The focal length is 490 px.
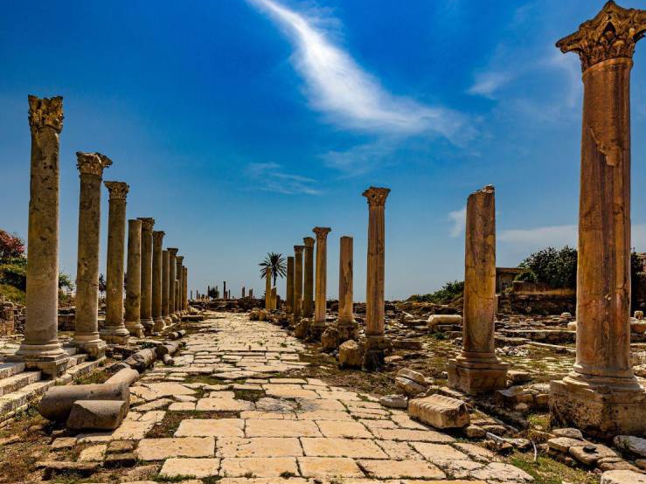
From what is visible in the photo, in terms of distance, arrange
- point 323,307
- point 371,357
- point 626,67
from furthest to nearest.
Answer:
point 323,307, point 371,357, point 626,67

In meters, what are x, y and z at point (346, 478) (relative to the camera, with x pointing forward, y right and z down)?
(4.72, 0.23, 2.31)

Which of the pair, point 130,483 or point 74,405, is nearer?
point 130,483

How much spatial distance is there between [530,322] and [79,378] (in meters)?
22.7

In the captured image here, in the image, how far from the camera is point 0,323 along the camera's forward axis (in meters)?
18.8

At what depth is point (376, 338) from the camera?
1379 centimetres

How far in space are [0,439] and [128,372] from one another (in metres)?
3.33

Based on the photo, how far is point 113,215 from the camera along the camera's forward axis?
52.3 feet

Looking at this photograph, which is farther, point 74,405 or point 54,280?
point 54,280

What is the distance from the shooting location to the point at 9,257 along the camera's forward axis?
3586 centimetres

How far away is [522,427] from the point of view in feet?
22.2

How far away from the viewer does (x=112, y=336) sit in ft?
46.8

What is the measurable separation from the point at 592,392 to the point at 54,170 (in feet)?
32.4

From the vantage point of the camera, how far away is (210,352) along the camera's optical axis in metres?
14.7

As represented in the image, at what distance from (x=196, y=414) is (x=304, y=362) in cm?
637

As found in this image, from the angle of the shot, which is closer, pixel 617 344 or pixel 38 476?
pixel 38 476

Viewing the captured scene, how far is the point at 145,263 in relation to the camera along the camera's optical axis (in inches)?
797

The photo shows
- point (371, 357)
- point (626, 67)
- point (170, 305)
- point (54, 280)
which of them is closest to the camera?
point (626, 67)

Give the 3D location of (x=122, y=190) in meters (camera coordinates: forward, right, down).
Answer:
(16.35, -6.72, -1.71)

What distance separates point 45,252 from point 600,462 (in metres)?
9.54

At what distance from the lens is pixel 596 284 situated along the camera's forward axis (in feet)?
21.6

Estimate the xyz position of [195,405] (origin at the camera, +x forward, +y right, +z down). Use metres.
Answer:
(7.69, -2.03, 2.61)

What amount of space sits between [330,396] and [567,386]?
4.08m
